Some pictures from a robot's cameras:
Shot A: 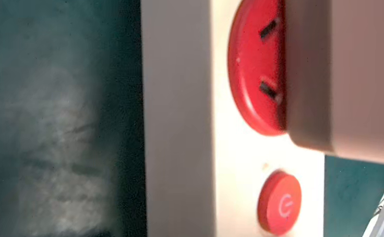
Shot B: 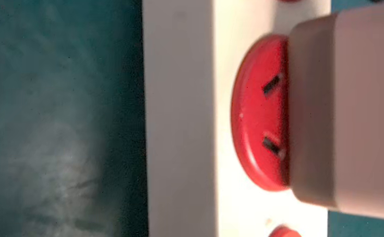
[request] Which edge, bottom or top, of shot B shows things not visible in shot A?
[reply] Top.
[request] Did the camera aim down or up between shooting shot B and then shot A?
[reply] Down.
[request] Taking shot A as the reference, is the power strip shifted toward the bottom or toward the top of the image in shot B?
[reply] Toward the bottom.
